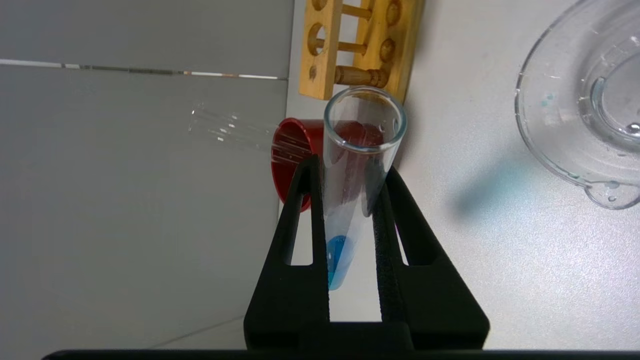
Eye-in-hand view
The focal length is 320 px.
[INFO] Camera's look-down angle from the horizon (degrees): 32
